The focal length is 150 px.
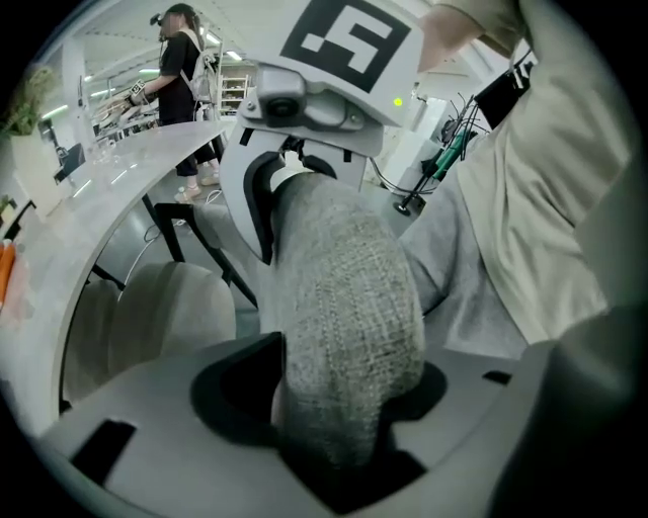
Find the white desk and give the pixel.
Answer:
[122,177]

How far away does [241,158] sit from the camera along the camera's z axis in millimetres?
114

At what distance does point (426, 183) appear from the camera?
189.2 centimetres

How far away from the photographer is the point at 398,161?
2.053 meters

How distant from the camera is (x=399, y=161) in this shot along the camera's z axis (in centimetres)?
203.2

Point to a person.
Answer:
(184,61)

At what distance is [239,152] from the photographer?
11.2 centimetres

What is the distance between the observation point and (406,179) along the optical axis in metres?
2.019

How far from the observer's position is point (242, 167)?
11.6 centimetres
